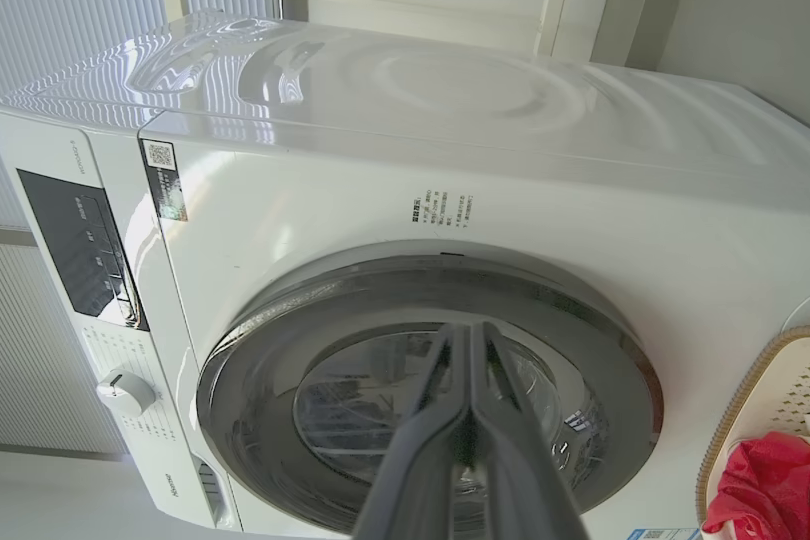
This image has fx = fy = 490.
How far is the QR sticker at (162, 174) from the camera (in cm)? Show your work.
Real span ≈ 6.5 cm
Endpoints: (155, 140), (172, 219)
Span in pixels = √((172 − 155)² + (219 − 140)²) = 81 px
Distance from the camera = focal length × real span / span in pixels = 490 × 6.5 / 81 = 39.3 cm
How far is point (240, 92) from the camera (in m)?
0.474
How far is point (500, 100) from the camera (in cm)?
57.6
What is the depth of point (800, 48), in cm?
68.1
